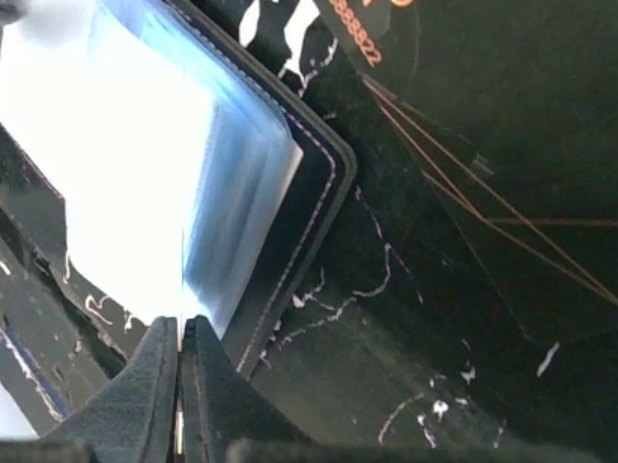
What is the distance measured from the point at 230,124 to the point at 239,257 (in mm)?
38

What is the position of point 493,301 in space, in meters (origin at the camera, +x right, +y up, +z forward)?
(0.036, -0.014, 0.138)

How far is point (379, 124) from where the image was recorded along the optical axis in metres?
0.142

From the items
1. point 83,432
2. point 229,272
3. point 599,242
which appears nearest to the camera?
point 83,432

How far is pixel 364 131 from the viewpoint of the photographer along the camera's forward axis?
5.70 inches

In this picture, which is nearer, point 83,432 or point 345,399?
point 83,432

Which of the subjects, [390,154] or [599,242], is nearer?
[599,242]

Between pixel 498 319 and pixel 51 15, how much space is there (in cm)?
15.9

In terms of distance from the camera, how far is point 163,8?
16.1cm

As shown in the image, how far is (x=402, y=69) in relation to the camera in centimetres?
11.5

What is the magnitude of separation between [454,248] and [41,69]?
6.17 inches

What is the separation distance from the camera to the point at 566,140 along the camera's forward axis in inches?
4.03

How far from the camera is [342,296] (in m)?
0.165

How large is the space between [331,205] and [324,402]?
62 millimetres

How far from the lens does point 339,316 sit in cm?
16.8

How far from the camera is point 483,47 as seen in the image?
0.344 feet

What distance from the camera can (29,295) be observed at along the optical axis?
1.058ft

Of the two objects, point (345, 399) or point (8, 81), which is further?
point (8, 81)

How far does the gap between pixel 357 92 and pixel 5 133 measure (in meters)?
0.187

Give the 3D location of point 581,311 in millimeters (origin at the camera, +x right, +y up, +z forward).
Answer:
(41, -13, 110)

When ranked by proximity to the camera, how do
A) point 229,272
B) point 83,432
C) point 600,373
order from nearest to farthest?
point 83,432, point 600,373, point 229,272

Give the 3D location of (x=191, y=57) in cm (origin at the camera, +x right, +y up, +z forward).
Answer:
(-2.7, 4.0, 15.0)

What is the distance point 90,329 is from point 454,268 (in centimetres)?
20.7
